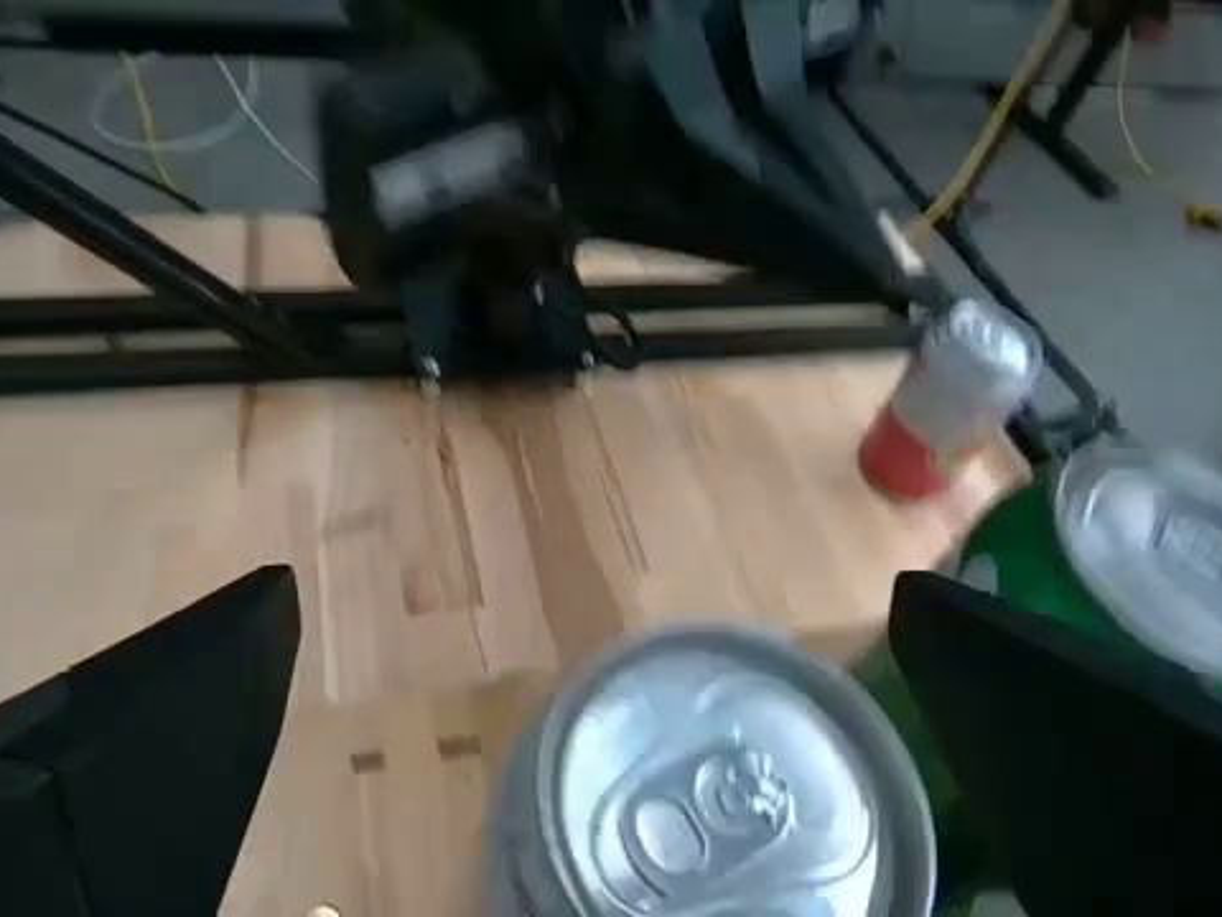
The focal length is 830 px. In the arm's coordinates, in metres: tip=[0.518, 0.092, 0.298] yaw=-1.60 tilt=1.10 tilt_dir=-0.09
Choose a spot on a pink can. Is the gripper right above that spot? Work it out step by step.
Pink can: pixel (943, 393)
Spot straight below the gripper: below the image
Offset right in the image ≈ 0.254 m
Offset up in the image ≈ 0.294 m
Image right, in the arm's axes = (cos(yaw), sin(yaw)) = (cos(-1.60), sin(-1.60)) = (-0.029, -1.000)
Image up, in the arm's axes = (-sin(yaw), cos(yaw)) = (1.000, -0.029)
Move = offset right · image right + offset up · image up = 0.254 · (-0.029, -1.000) + 0.294 · (1.000, -0.029) = (0.287, -0.263) m
Target = tip + move = (0.518, 0.092) + (0.287, -0.263) = (0.805, -0.171) m
Distance to move = √(0.287² + (-0.263)²) = 0.389 m
Lined up (within 0.02 m)? 0.389 ≥ 0.02, so no
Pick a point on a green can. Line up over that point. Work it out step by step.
Green can: pixel (1159, 574)
Spot straight below the gripper: below the image
Offset right in the image ≈ 0.105 m
Offset up in the image ≈ 0.024 m
Image right, in the arm's axes = (cos(yaw), sin(yaw)) = (cos(-1.60), sin(-1.60)) = (-0.029, -1.000)
Image up, in the arm's axes = (-sin(yaw), cos(yaw)) = (1.000, -0.029)
Move = offset right · image right + offset up · image up = 0.105 · (-0.029, -1.000) + 0.024 · (1.000, -0.029) = (0.021, -0.106) m
Target = tip + move = (0.518, 0.092) + (0.021, -0.106) = (0.539, -0.014) m
Distance to move = √(0.021² + (-0.106)²) = 0.108 m
Already lined up (within 0.02 m)? 0.108 ≥ 0.02, so no
